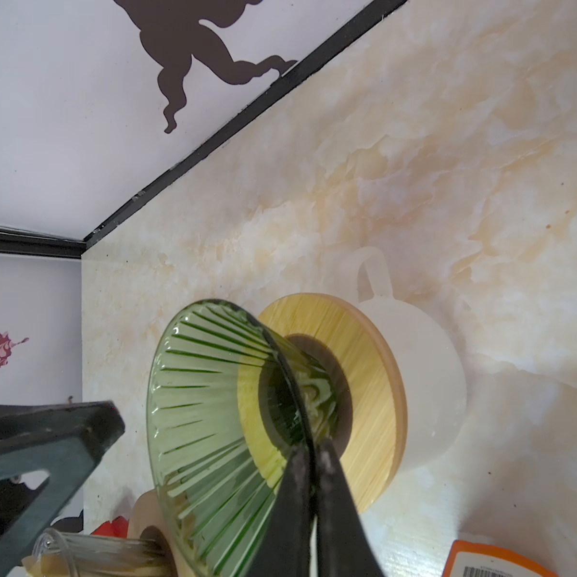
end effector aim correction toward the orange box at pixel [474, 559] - 92 millimeters right / 126 millimeters down
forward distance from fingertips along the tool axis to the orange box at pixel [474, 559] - 31 millimeters
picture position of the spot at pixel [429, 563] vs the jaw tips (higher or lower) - lower
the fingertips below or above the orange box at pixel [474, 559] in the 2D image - above
